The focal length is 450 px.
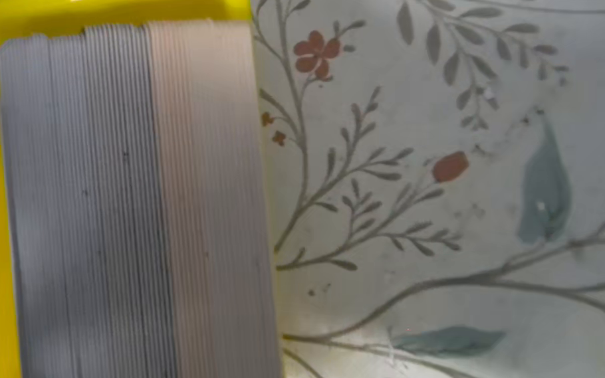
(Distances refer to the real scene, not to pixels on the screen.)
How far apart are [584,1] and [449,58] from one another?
3.5 cm

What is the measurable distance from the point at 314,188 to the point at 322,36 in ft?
0.138

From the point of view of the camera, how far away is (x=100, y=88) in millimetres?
86

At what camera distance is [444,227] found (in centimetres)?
14.4

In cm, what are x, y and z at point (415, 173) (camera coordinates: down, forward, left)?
(-0.5, 14.3, -3.0)

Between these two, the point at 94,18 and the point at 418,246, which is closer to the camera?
the point at 94,18

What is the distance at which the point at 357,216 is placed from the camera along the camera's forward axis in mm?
142

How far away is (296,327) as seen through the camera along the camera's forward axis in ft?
0.470

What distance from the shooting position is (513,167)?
5.69 inches

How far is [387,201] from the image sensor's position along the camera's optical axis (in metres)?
0.143

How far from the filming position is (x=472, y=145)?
0.470ft

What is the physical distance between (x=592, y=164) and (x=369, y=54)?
0.063 metres

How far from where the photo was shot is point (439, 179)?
143 millimetres

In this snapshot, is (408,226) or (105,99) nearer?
(105,99)

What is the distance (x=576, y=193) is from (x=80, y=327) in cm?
13.3

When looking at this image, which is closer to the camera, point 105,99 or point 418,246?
point 105,99

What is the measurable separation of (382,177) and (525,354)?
0.058m

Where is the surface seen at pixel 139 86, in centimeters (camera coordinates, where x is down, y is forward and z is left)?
(-2.0, 8.7, 3.4)

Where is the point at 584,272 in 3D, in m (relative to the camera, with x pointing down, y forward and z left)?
(0.020, 0.148, -0.071)

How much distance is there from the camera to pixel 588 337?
14.9 centimetres

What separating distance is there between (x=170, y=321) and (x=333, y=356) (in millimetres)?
68
